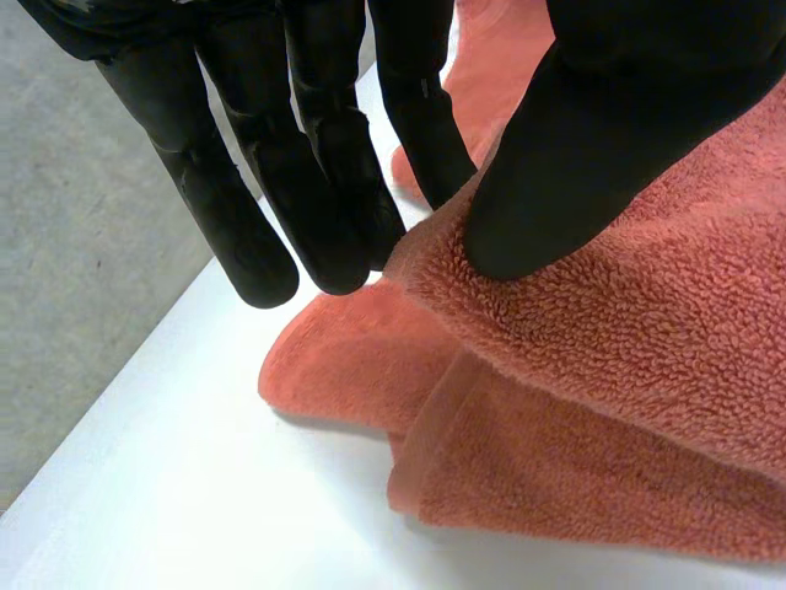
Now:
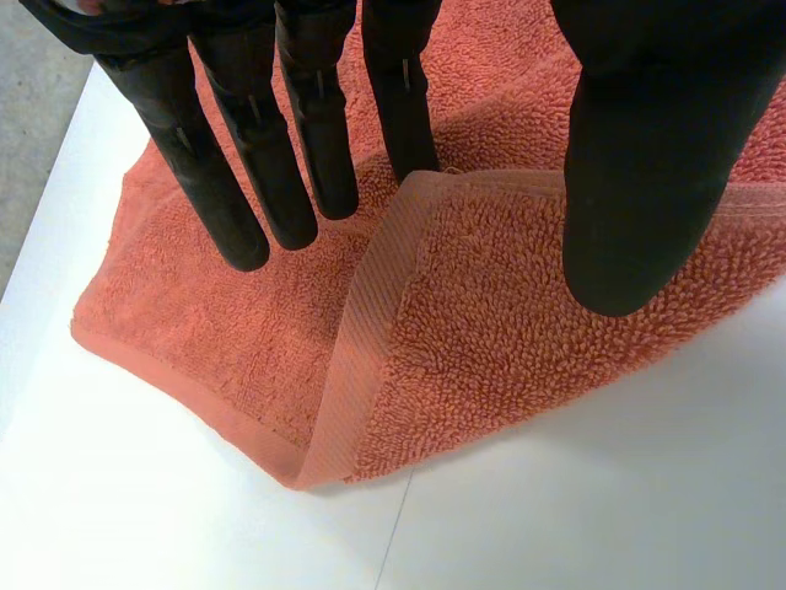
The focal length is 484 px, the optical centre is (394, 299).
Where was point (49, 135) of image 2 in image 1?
[167, 296]
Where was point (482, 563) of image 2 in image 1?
out of view
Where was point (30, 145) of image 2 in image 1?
[150, 302]
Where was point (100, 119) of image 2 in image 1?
[206, 298]
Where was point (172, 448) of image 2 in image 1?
out of view
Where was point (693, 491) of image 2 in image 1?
out of view
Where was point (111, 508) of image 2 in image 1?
out of view
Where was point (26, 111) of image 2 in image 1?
[158, 277]
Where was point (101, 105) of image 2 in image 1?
[212, 286]
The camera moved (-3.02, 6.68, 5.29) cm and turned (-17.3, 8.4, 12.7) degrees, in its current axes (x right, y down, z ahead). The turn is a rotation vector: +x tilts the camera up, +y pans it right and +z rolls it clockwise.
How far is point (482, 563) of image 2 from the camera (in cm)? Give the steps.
Match in image 1: out of view, so can't triangulate
Depth: about 15.0 cm
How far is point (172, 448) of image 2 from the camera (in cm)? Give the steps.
Match in image 1: out of view, so can't triangulate
Depth: about 26.1 cm
